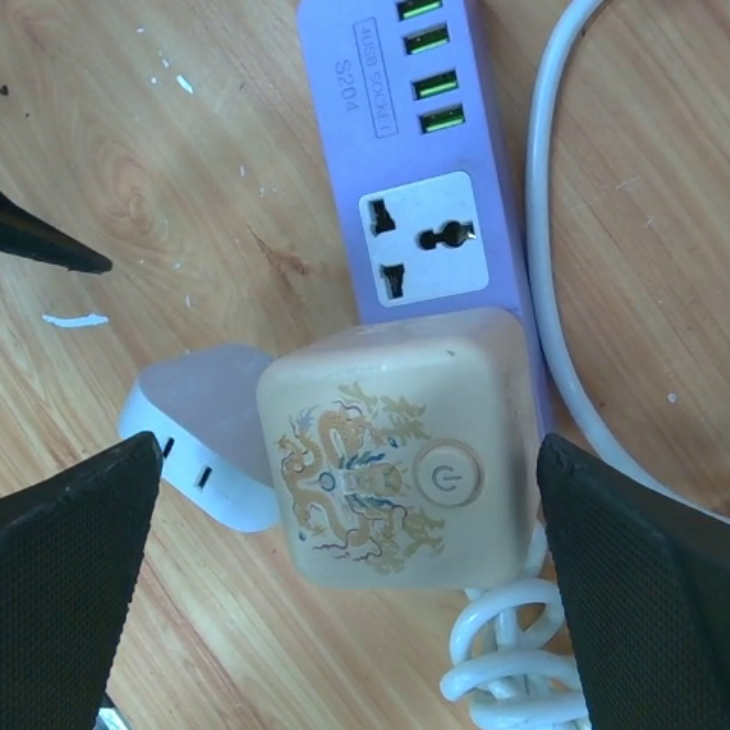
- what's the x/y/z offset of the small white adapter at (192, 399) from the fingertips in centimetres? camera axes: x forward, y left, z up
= (2.7, 4.2, 0.9)
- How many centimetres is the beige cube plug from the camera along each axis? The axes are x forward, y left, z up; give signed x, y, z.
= (13.9, -0.5, -0.9)
